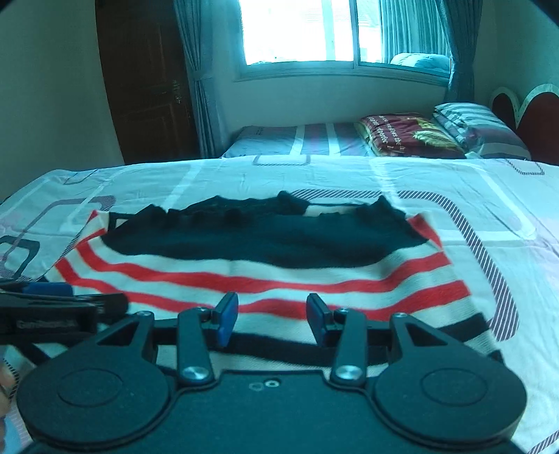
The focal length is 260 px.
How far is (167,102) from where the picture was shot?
1.748m

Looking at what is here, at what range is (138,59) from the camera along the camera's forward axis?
4.986 ft

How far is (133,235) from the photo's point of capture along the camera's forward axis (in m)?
0.298

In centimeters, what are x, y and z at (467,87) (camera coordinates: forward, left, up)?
(125.4, -140.7, 109.7)

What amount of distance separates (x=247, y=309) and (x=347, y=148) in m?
1.313

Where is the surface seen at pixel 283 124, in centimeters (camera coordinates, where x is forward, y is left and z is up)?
(176.5, -6.4, 82.6)

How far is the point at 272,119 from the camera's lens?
175.1cm

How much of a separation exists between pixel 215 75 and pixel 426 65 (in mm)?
1702

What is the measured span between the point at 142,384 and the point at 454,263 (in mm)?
289

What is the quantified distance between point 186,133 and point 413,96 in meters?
1.773

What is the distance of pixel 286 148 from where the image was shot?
135.4 centimetres

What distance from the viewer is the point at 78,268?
0.240 metres

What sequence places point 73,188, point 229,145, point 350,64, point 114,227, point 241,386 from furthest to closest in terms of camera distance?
point 229,145 > point 350,64 > point 73,188 > point 114,227 > point 241,386

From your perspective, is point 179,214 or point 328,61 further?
point 328,61

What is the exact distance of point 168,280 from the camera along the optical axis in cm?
21.9

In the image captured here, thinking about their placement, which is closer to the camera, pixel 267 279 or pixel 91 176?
pixel 267 279

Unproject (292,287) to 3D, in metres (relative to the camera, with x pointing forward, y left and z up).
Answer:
(0.204, -0.014, -0.040)

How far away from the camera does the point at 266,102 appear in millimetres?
1683

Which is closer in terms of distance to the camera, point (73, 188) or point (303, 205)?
point (303, 205)

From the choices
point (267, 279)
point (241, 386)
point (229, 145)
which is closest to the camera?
point (241, 386)

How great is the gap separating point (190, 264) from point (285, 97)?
5.735 ft

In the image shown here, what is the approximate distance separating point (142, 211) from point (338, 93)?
1.703 meters

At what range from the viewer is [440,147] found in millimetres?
1017
